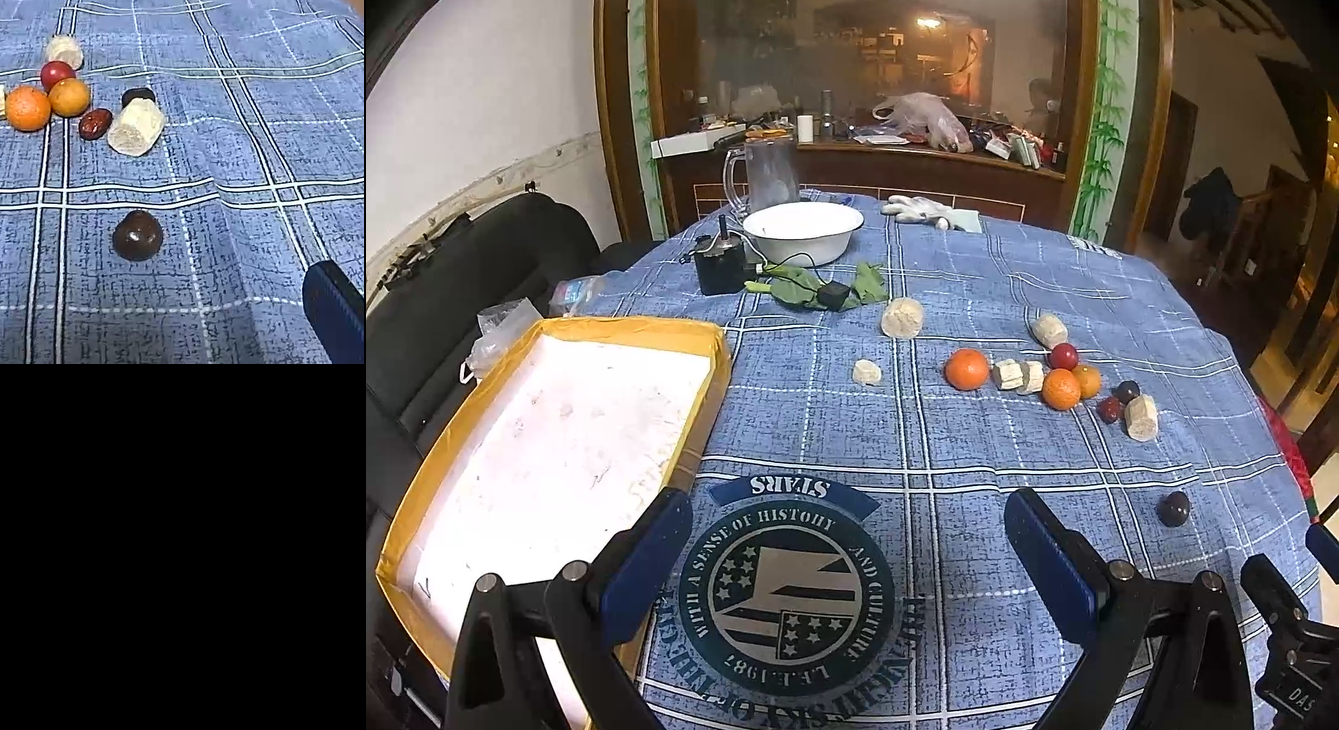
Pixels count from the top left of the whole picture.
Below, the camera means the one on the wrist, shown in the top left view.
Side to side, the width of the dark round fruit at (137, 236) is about 29 mm.
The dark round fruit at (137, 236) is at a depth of 216 mm.
